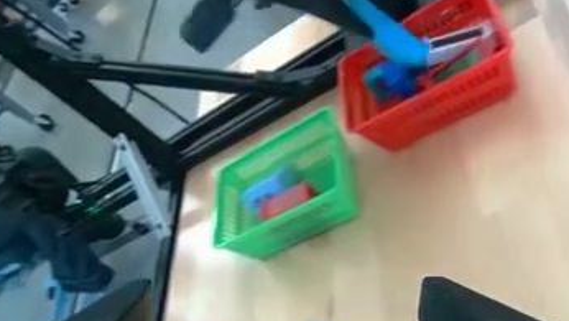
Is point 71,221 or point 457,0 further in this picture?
point 71,221

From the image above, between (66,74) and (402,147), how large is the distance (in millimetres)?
410

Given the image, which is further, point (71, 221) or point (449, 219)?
point (71, 221)

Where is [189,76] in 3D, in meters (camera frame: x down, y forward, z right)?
(-0.100, 0.650, -0.115)

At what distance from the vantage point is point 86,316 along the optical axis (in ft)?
0.27

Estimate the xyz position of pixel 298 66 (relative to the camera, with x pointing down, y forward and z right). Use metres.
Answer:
(-0.118, 0.700, 0.016)

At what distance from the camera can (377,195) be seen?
20.28 inches

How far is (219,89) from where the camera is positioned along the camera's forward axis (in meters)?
0.66

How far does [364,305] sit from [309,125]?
0.20 meters

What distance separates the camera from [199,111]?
0.80 meters

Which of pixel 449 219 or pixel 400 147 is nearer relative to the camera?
pixel 449 219

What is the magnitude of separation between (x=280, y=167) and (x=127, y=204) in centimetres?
33.8

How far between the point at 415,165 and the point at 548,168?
0.12m

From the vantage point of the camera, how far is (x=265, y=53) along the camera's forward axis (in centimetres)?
80.5

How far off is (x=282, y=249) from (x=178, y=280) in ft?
0.53

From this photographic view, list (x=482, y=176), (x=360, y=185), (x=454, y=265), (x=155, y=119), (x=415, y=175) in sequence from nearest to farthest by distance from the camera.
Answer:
(x=454, y=265) < (x=482, y=176) < (x=415, y=175) < (x=360, y=185) < (x=155, y=119)

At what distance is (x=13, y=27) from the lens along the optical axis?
0.61m

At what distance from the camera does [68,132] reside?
375.6 cm

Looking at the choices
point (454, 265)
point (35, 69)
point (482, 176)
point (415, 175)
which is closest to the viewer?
point (454, 265)

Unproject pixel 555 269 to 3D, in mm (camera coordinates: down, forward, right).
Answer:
(75, 374, 185)

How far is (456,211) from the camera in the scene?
0.45 meters

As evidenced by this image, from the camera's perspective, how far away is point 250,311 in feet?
1.73

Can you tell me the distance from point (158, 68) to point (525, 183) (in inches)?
16.69
